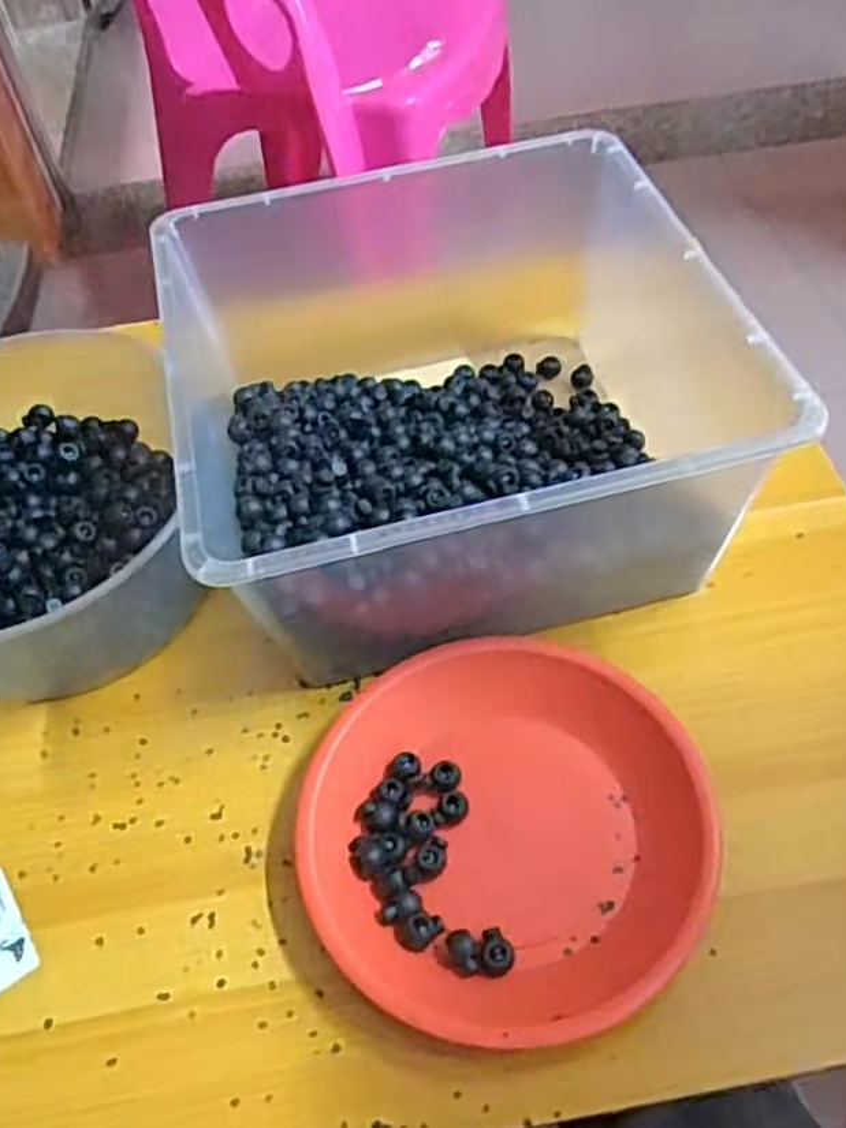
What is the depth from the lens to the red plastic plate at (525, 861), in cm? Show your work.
Opposite edges: (292, 842), (722, 842)
Physical span parallel to the image plane: about 21.5 cm
Span in pixels = 722 - 292 = 430 px
Focal length: about 910 px
Depth = focal length * physical span / span in pixels = 910 * 21.5 / 430 = 45.5 cm
